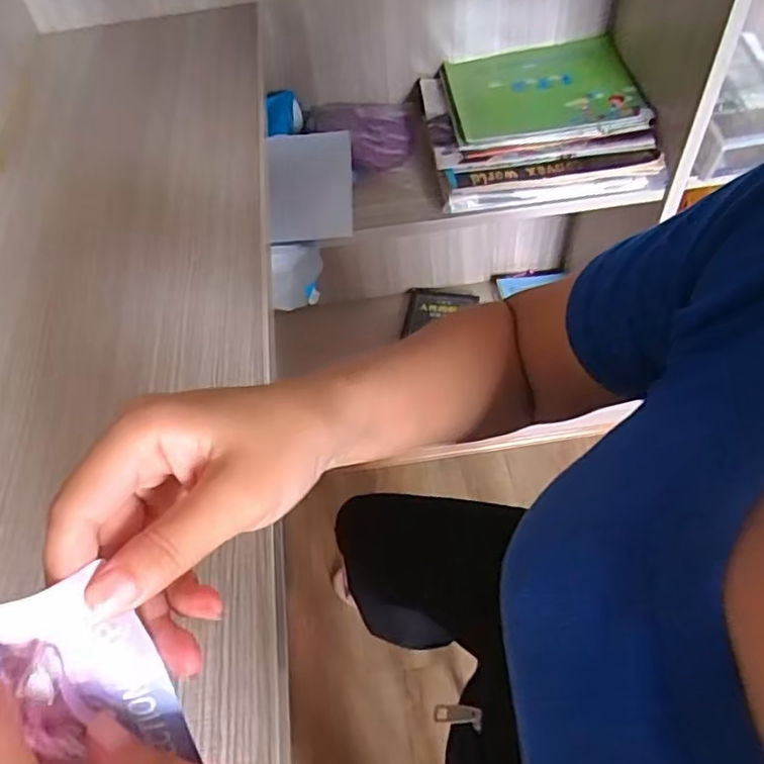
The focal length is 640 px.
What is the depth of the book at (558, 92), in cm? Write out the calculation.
Endpoints: (451, 113), (634, 80)
Physical size ≈ 26.8 cm
Size in pixels = √((634 - 451)² + (113 - 80)²) = 186 px
Distance = focal length × physical size / size in pixels = 640 × 26.8 / 186 = 92.2 cm
